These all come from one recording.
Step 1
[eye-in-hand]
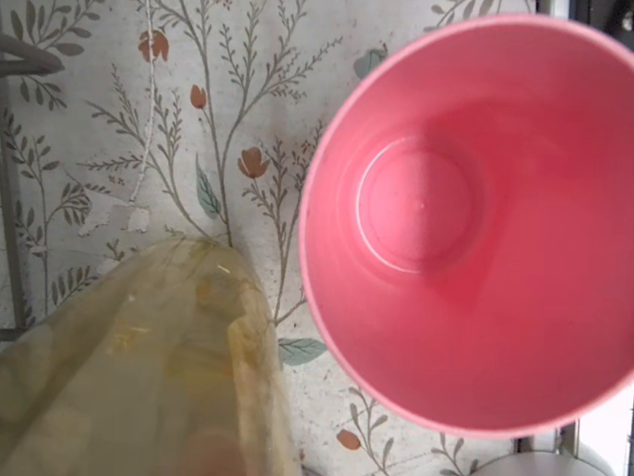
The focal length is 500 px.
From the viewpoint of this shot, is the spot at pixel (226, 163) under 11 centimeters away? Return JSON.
{"result": false}
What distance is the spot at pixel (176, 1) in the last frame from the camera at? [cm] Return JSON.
{"result_cm": 19.8}
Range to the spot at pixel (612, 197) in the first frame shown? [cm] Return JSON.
{"result_cm": 12.3}
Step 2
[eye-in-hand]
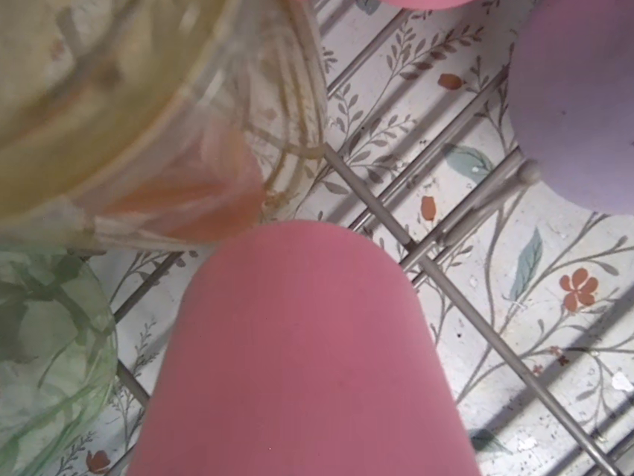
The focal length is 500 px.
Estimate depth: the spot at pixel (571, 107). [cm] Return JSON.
{"result_cm": 13.5}
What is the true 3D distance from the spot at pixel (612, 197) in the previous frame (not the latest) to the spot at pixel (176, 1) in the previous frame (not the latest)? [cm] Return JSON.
{"result_cm": 16.5}
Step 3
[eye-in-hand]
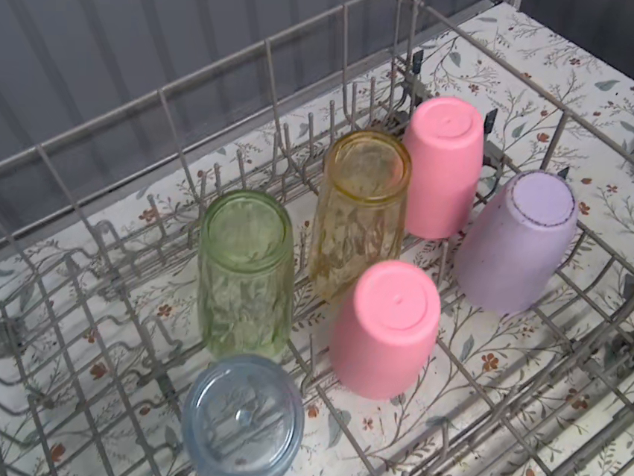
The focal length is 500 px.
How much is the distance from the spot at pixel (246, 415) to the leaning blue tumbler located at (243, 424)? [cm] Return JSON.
{"result_cm": 0.4}
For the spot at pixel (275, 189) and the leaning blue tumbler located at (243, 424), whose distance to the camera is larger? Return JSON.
{"result": "spot at pixel (275, 189)"}
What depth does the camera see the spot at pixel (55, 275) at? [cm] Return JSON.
{"result_cm": 53.8}
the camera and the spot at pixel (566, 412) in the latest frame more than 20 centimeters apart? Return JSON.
{"result": true}
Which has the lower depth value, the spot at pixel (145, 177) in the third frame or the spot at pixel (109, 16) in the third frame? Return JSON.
{"result": "spot at pixel (109, 16) in the third frame"}
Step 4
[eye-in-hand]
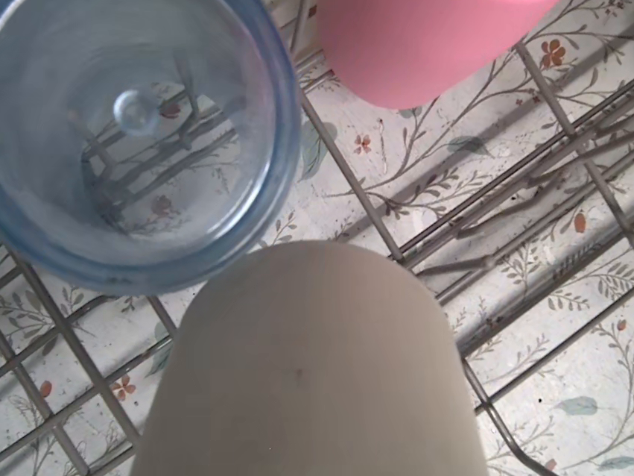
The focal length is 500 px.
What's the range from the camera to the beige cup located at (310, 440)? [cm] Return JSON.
{"result_cm": 7.1}
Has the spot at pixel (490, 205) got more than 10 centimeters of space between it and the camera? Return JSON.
{"result": true}
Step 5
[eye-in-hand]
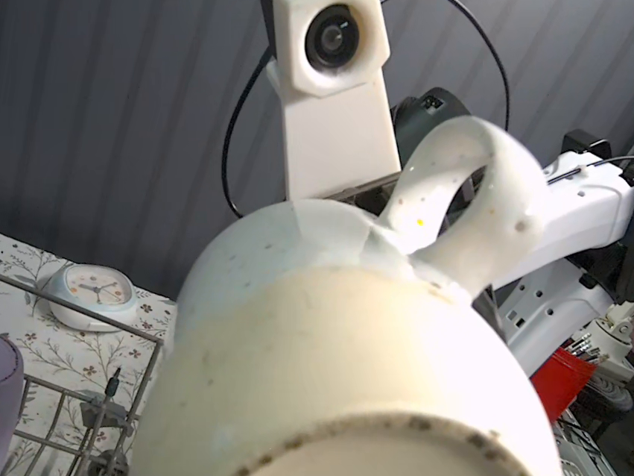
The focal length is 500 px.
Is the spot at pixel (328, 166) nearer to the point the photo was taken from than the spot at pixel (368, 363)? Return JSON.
{"result": false}
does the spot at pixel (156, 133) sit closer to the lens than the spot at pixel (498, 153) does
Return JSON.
{"result": false}
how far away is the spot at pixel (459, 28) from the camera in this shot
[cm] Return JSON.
{"result_cm": 65.7}
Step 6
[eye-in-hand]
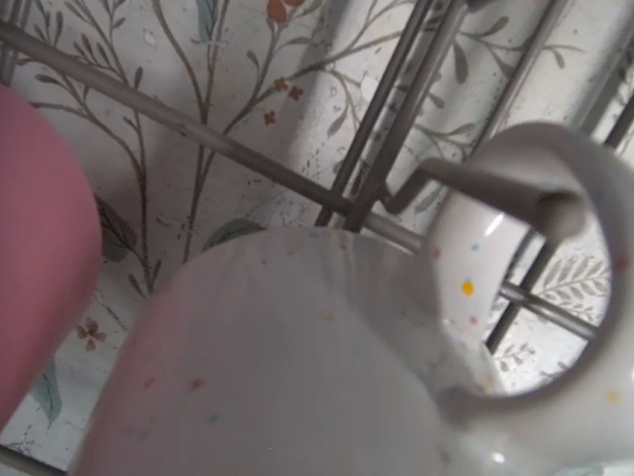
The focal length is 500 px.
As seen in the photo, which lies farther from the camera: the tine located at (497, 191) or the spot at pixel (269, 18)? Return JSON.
{"result": "spot at pixel (269, 18)"}
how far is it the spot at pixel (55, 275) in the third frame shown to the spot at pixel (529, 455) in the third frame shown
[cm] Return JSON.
{"result_cm": 49.5}
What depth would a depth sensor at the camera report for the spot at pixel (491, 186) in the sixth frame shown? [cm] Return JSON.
{"result_cm": 8.1}
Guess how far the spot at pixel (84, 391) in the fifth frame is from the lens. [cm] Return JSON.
{"result_cm": 52.6}
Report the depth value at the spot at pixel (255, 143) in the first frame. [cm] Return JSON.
{"result_cm": 20.3}
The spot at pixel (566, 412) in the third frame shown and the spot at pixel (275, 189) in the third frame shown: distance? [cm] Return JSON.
{"result_cm": 36.6}
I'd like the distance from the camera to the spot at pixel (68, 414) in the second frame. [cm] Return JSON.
{"result_cm": 14.2}
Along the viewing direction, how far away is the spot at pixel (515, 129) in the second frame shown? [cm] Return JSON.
{"result_cm": 16.5}
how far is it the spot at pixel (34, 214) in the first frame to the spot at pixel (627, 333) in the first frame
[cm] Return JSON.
{"result_cm": 21.5}
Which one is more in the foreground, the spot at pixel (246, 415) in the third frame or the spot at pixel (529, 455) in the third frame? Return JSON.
{"result": "spot at pixel (246, 415) in the third frame"}
